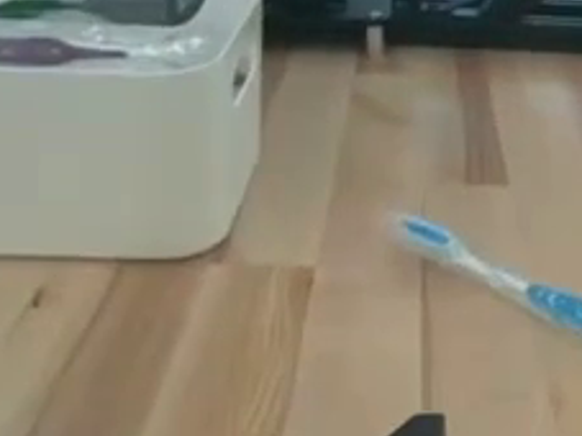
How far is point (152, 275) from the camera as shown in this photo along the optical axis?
0.357 m

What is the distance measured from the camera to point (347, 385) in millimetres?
286

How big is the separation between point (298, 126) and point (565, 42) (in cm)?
22.9

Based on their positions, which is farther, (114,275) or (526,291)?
(114,275)

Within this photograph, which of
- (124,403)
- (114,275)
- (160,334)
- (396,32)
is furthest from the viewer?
(396,32)

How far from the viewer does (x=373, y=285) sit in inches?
13.36

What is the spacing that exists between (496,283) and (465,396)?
71 mm

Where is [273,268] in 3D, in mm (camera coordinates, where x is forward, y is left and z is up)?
(356, 6, -21)

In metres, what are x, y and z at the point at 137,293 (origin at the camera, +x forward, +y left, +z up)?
(0.346, 0.058, -0.030)

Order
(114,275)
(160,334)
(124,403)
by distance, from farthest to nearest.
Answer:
(114,275) > (160,334) > (124,403)

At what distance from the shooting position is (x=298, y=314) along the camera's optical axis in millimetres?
326

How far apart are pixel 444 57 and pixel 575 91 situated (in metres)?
0.102

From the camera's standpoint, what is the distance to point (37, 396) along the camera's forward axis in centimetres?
29.5

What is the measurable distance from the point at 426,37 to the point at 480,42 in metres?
0.039

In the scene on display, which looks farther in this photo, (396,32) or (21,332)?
(396,32)

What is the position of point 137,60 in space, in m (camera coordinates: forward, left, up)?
(0.400, 0.064, 0.068)

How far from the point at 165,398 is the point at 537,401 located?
124 mm

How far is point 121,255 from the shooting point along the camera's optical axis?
356 mm

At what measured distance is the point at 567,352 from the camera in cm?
29.2

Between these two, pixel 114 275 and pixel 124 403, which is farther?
pixel 114 275

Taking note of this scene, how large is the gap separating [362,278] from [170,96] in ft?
0.328

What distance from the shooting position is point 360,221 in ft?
1.271

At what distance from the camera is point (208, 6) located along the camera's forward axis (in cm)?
43.8
